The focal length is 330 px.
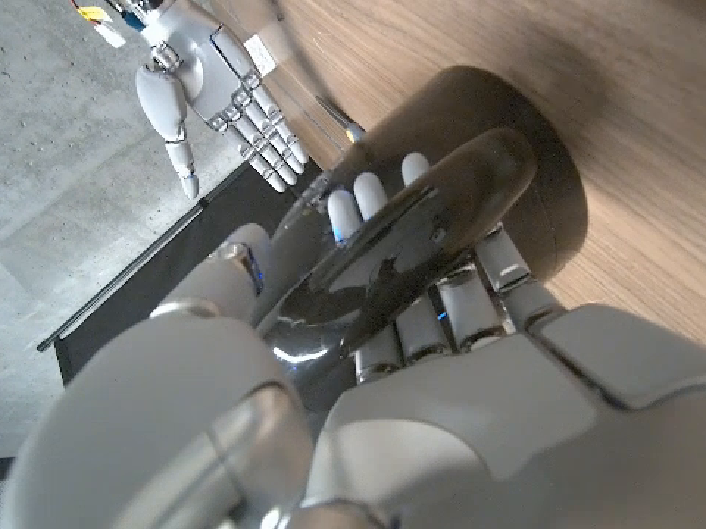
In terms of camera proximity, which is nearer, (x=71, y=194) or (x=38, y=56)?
(x=38, y=56)

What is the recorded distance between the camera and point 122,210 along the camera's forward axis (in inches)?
39.67

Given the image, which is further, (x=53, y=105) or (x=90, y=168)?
(x=90, y=168)

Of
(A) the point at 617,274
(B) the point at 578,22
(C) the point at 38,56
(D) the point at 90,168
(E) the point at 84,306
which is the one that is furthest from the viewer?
(E) the point at 84,306

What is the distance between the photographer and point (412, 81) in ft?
0.849

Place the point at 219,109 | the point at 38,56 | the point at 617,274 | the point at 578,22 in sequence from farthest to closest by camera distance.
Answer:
1. the point at 38,56
2. the point at 219,109
3. the point at 617,274
4. the point at 578,22

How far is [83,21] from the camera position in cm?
71.8

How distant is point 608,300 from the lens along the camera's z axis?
21.0 centimetres

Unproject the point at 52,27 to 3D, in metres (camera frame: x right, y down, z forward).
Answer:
(-0.572, -0.419, 0.701)

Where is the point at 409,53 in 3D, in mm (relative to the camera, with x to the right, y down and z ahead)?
(43, -142, 240)

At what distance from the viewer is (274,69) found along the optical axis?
65.0cm

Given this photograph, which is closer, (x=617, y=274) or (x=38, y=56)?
(x=617, y=274)

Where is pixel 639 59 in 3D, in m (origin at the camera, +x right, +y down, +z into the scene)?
(0.107, -0.070, 0.114)

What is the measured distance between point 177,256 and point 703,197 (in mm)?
1104

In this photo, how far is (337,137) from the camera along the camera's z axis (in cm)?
56.5

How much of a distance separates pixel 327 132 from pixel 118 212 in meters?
0.740

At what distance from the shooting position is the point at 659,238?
14.9 cm

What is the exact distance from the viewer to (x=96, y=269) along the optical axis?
108.0 centimetres

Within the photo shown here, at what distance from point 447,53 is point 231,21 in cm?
67.4

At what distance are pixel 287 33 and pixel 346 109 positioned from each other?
123 mm

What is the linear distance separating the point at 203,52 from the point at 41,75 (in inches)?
24.19

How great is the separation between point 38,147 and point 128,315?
1.360 ft

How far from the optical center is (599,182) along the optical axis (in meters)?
0.161
